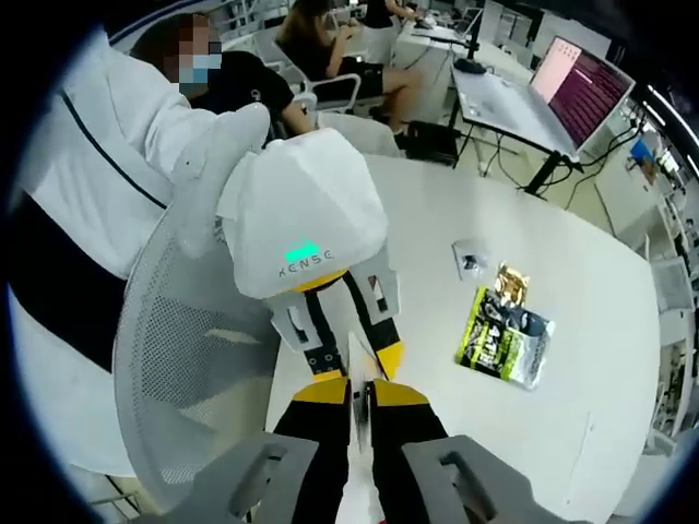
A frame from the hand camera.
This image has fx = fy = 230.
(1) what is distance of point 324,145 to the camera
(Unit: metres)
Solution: 0.084 metres, roughly.
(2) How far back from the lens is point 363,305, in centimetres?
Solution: 15.5 centimetres or so.
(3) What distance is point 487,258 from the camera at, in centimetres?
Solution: That's 32.6 centimetres.
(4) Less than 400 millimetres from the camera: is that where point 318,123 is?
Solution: no
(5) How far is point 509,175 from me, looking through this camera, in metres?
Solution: Somewhere near 1.413 metres.
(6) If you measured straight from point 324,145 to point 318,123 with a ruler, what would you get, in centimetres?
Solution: Just about 69.6 centimetres.
